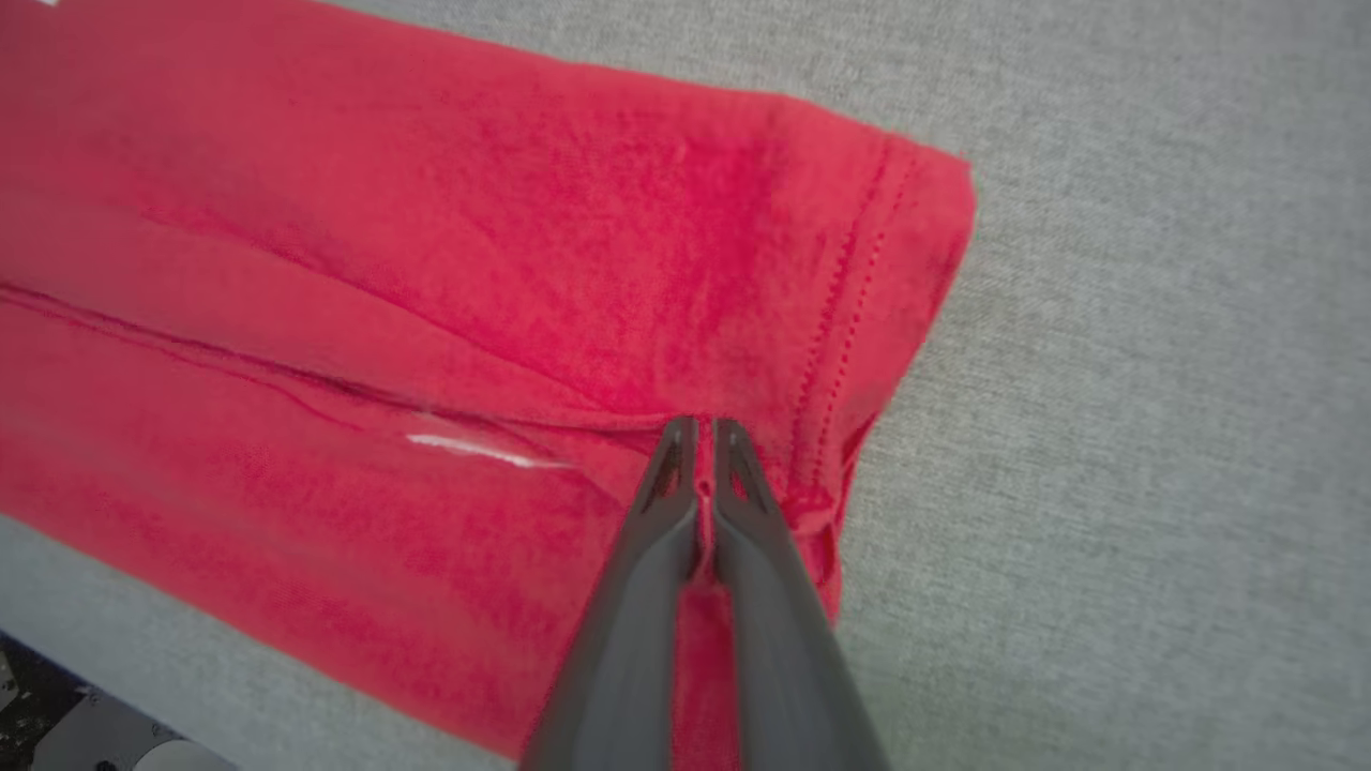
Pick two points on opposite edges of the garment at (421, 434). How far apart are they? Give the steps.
True size ≈ 14.4 cm
Edge pixels: (370, 692), (499, 47)
Size in pixels = sqrt((499 - 370)^2 + (692 - 47)^2) = 658 px
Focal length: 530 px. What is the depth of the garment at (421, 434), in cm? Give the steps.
Distance = focal length * true size / size in pixels = 530 * 14.4 / 658 = 11.6 cm
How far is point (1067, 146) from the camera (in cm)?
11.2
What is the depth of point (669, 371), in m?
0.107
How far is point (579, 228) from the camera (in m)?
0.113
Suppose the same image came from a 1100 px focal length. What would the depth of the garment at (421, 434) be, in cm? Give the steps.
Distance = focal length * true size / size in pixels = 1100 * 14.4 / 658 = 24.1 cm
